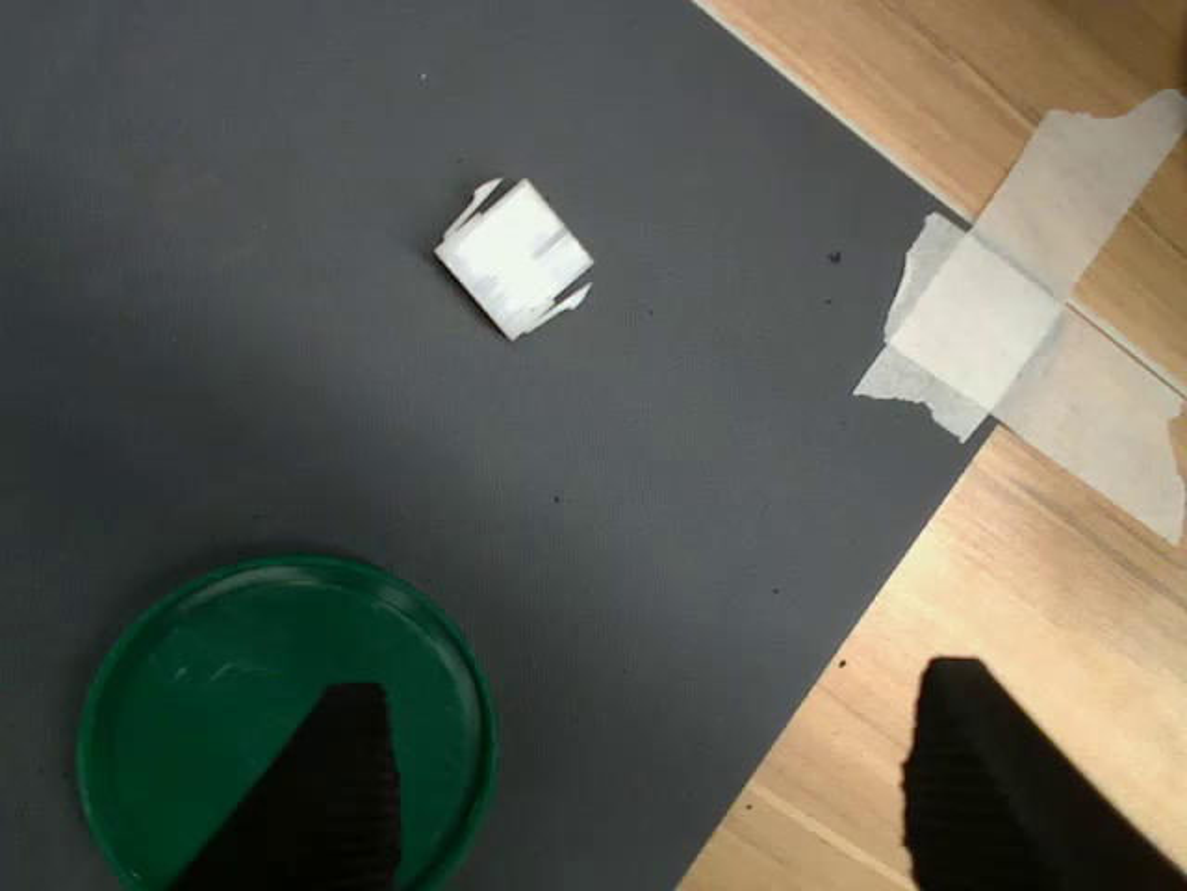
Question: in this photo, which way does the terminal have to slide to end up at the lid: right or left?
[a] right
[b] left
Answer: [b]

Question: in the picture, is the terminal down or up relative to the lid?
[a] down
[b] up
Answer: [b]

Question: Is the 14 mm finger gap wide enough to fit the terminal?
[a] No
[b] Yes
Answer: [a]

